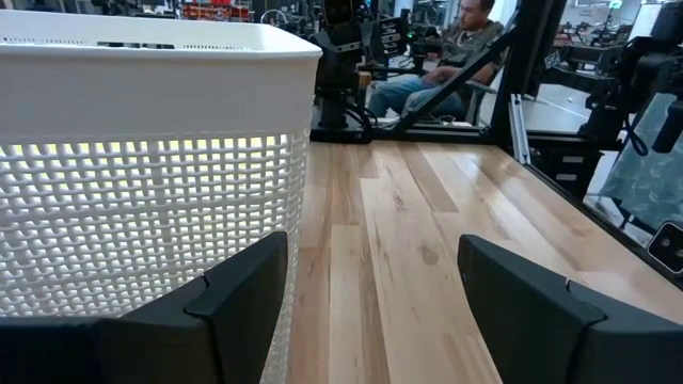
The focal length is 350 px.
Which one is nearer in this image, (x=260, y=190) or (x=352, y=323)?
(x=260, y=190)

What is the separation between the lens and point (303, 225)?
0.390 metres

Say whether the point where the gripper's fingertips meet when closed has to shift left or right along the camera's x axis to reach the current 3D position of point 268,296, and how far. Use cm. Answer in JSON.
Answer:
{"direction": "left", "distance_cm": 2.9}

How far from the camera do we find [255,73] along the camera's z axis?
0.110 metres

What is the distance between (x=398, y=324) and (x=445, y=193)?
253 mm

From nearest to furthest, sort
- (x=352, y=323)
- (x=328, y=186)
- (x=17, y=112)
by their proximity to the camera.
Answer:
(x=17, y=112)
(x=352, y=323)
(x=328, y=186)

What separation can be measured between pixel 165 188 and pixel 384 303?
0.715 ft

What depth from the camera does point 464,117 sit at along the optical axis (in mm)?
802

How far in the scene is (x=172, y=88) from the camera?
105 mm

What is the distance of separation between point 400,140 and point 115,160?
60.2 centimetres

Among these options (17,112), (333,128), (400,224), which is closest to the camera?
(17,112)

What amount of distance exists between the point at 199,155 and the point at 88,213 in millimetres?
45

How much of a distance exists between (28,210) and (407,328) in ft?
0.793

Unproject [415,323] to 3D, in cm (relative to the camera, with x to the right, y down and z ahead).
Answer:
(5.7, 10.3, 27.4)

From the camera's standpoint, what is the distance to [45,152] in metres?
0.106

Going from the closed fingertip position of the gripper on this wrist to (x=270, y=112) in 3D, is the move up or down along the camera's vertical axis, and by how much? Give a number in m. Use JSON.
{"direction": "up", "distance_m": 0.047}

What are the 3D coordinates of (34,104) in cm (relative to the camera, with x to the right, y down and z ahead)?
(-8.8, -2.6, 9.8)

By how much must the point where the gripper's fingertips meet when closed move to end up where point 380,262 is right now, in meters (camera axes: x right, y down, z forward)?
(0.026, 0.048, 0.231)

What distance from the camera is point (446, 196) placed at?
471 mm

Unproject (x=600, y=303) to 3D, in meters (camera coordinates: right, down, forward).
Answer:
(0.048, 0.020, 0.064)

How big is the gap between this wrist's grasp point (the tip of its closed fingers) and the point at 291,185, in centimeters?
4.7

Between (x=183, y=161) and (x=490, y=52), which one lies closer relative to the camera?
(x=183, y=161)

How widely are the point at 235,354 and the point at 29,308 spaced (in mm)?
120

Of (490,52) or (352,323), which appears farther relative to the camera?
(490,52)

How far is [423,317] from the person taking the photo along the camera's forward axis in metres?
0.281

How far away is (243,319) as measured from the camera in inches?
2.85

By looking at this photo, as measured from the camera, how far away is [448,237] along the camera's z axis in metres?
0.385
